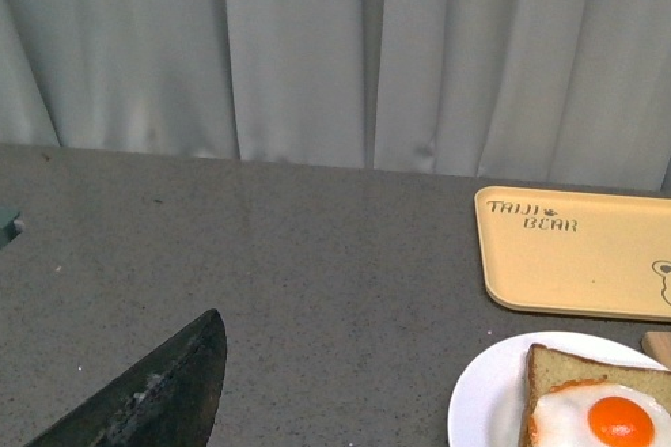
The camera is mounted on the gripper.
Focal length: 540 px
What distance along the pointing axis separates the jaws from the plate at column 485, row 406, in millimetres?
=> 198 mm
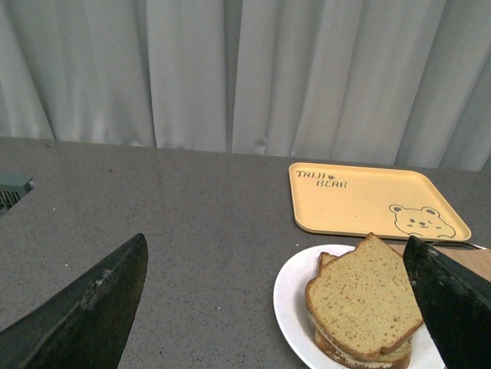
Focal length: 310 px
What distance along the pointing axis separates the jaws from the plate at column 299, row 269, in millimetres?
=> 227 mm
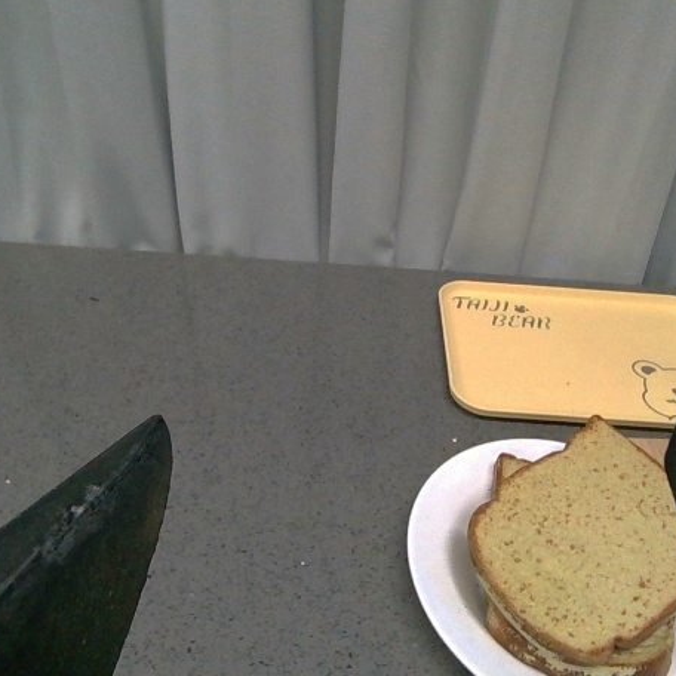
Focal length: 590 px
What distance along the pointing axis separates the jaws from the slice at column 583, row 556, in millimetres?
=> 144 mm
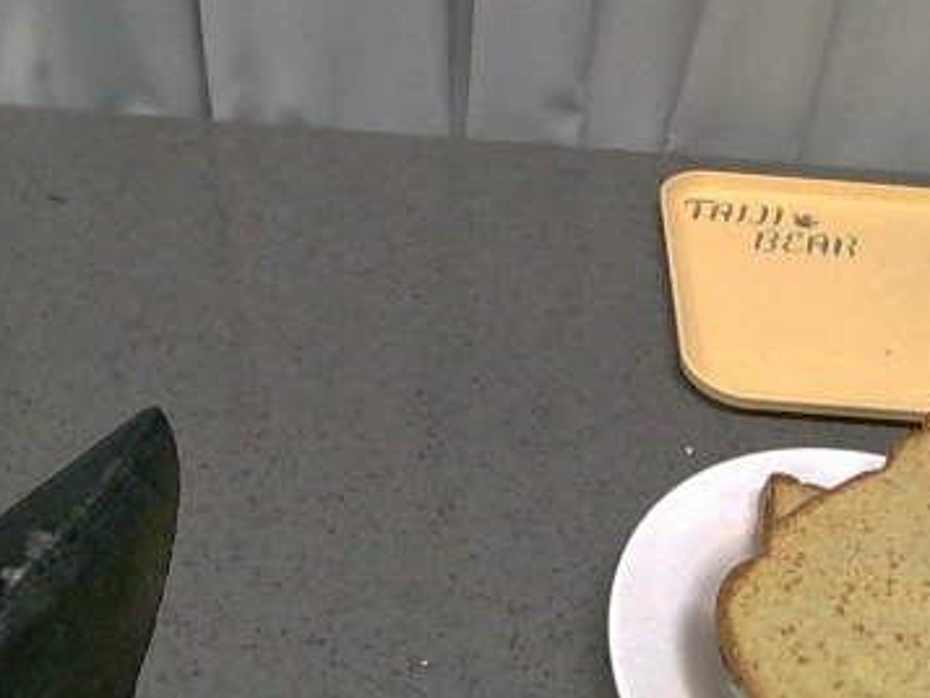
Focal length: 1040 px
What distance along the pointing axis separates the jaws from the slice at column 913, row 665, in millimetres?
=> 142 mm
